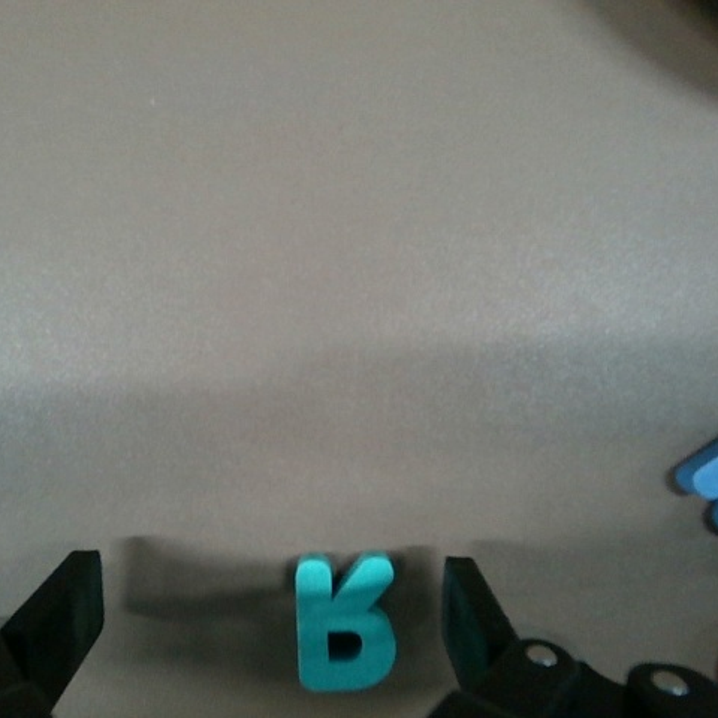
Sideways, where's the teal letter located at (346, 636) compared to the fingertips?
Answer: 20 millimetres right
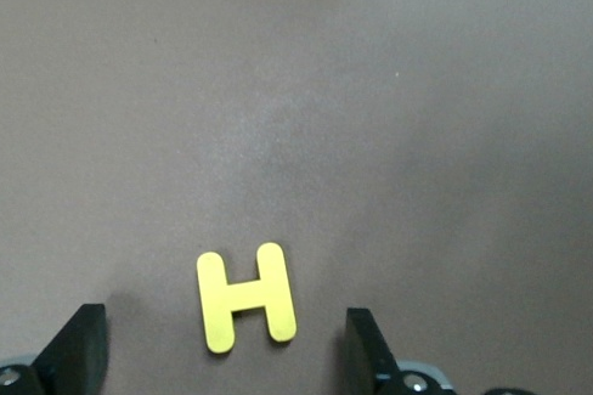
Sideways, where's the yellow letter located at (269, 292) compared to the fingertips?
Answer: 15 millimetres right
